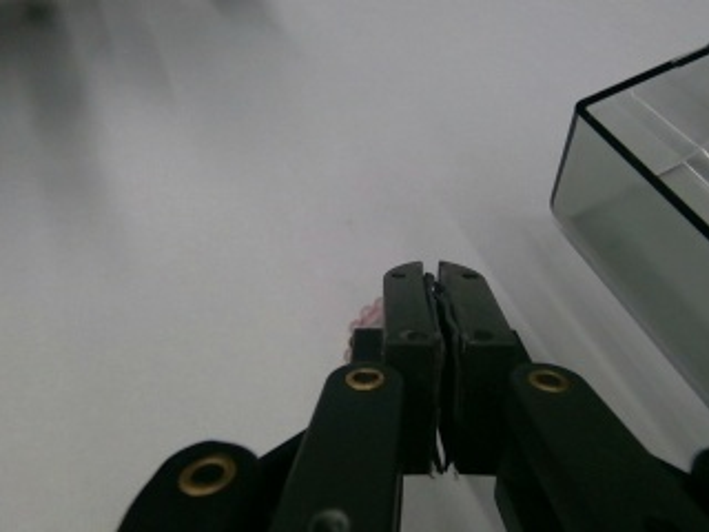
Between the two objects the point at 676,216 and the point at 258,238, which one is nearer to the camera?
the point at 676,216

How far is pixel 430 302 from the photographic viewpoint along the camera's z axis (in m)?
0.089

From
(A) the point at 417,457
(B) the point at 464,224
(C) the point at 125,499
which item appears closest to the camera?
(A) the point at 417,457

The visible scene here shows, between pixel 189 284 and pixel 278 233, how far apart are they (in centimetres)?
3.0

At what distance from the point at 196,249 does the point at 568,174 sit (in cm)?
10.8

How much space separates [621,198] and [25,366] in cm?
16.0

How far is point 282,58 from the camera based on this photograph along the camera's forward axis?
19.0cm

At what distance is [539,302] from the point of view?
12.4cm

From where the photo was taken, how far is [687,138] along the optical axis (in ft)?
0.413

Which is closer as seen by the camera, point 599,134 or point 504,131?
point 599,134

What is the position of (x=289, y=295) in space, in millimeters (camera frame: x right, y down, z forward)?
(-18, 8, 138)

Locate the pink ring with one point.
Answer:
(364,322)

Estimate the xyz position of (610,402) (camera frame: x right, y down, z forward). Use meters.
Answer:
(0.060, 0.032, 0.109)

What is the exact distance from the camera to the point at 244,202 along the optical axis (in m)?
0.157

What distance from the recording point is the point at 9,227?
168 millimetres

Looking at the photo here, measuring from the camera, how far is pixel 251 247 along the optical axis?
14.8 cm

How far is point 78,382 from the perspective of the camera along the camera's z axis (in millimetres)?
135

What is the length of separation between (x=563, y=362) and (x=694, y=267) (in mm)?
40
